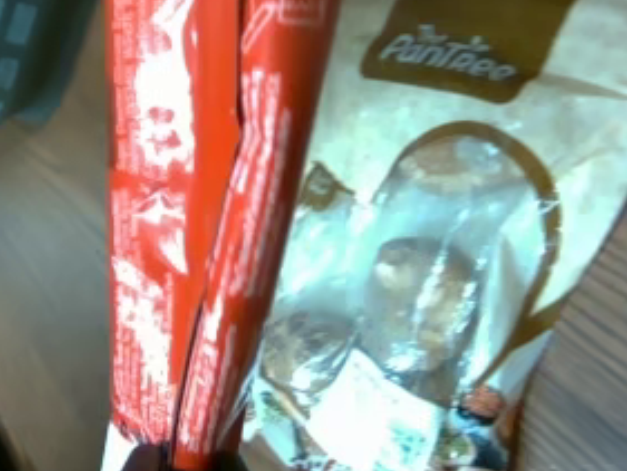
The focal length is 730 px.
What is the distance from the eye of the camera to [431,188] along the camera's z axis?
0.885 ft

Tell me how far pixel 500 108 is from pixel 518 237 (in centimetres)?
4.4

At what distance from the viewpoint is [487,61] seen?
261mm

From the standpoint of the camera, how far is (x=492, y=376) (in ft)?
0.842

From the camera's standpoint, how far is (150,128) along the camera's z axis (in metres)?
0.086

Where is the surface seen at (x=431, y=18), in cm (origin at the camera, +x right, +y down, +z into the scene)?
(4.3, -8.1, 28.0)

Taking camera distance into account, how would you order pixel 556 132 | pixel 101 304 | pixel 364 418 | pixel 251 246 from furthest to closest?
pixel 101 304, pixel 364 418, pixel 556 132, pixel 251 246

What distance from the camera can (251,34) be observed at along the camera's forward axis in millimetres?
78

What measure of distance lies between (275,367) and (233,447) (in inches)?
8.49

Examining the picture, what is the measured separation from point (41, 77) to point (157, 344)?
434 millimetres

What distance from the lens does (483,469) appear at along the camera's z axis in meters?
0.256

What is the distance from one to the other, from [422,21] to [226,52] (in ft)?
0.712

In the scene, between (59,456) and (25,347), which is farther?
(25,347)

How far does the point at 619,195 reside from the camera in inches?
9.74

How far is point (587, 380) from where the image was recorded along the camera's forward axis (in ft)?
0.833

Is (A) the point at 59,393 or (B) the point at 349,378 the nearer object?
(B) the point at 349,378

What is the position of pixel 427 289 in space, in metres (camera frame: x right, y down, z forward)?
(0.039, 0.019, 0.266)

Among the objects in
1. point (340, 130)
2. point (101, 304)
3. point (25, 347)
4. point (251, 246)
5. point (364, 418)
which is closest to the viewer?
point (251, 246)

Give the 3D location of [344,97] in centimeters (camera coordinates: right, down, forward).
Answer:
(1.1, -5.6, 29.8)

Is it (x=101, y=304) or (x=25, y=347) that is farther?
(x=25, y=347)

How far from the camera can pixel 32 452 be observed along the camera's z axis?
1.581 feet

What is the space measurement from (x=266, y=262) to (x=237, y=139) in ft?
0.047

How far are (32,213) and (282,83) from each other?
478 mm
